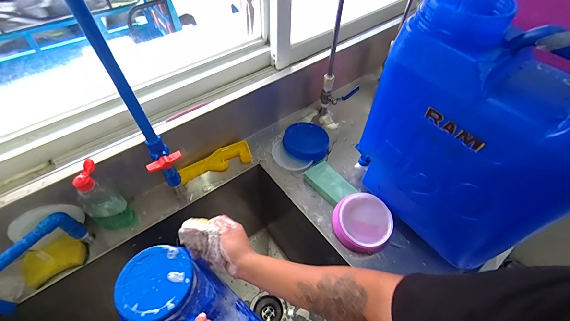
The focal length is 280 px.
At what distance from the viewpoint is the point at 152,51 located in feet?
4.853

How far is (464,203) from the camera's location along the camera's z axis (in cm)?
45.0

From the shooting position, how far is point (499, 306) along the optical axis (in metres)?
0.240

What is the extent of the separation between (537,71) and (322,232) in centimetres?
44.8

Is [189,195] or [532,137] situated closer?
[532,137]

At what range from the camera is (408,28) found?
16.30 inches

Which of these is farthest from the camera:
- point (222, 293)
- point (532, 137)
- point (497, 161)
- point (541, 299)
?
point (222, 293)

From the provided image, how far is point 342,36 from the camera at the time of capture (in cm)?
95.8

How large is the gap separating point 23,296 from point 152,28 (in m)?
1.948

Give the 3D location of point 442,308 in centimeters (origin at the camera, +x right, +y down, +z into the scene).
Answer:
(16.9, 15.8, 30.3)

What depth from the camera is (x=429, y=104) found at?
1.352 feet

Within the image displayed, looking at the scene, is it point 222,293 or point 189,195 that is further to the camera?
point 189,195

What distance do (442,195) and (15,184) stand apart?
78.5 centimetres

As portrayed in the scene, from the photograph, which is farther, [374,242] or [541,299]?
[374,242]

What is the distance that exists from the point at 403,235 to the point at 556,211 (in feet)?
0.908

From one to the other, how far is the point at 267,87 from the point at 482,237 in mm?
578

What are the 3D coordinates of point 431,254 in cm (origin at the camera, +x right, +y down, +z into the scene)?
(30.2, 19.5, 58.5)

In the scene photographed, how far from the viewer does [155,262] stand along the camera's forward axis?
1.583ft

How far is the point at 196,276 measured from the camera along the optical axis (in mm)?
497

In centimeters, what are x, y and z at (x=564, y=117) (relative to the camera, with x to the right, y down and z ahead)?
(32.7, -5.1, 33.2)

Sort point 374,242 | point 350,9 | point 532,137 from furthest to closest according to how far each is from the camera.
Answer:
point 350,9 > point 374,242 > point 532,137

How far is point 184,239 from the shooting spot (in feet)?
1.651

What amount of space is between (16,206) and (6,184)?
0.095 m
